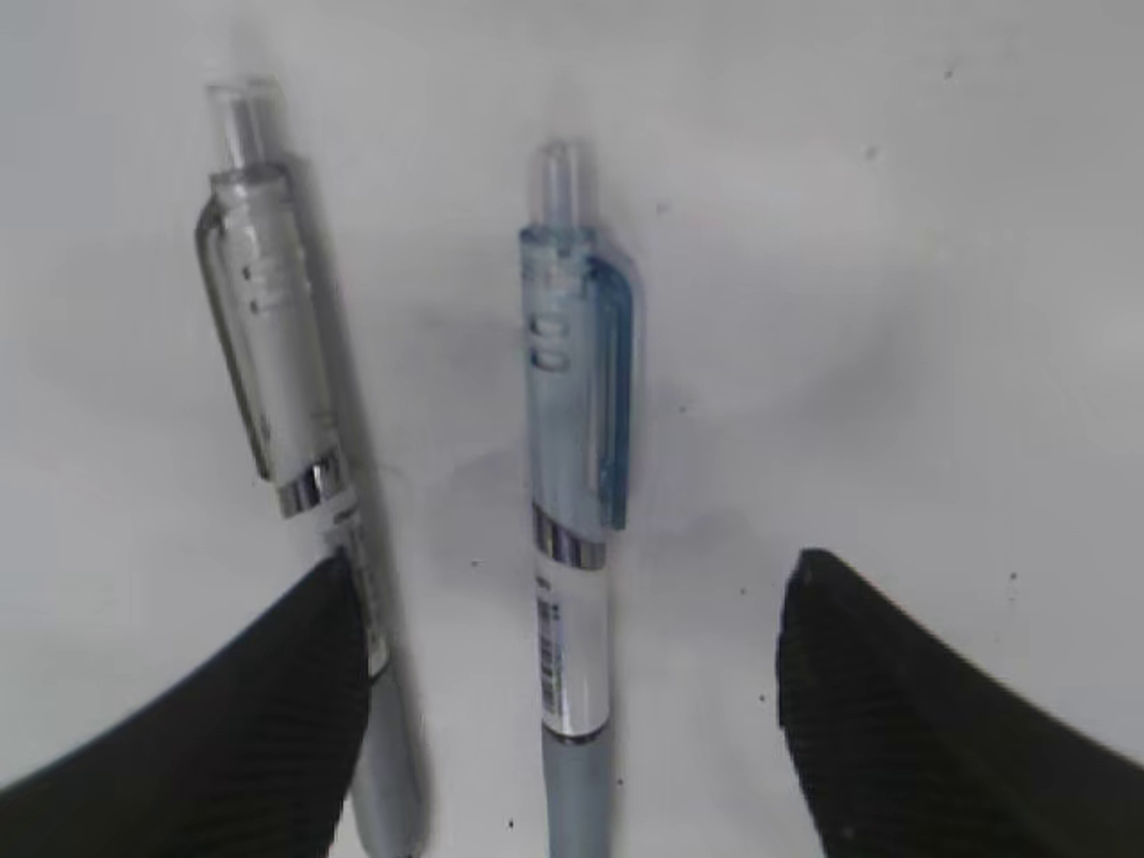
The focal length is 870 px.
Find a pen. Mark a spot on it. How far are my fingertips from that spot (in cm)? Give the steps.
Where the fingertips would meet: at (567, 578), depth ≈ 12.1 cm
Pen: at (578, 295), depth ≈ 12.2 cm
Forward = object depth - fingertip depth = 12.2 - 12.1 = 0.1 cm
Right of the fingertips ≈ 0.1 cm
Down from the fingertips ≈ -3.9 cm
Distance = sqrt(forward^2 + right^2 + down^2) = sqrt(0.1^2 + 0.1^2 + (-3.9)^2) = 3.9 cm
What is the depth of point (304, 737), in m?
0.095
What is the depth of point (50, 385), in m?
0.143
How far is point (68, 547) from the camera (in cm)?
15.4
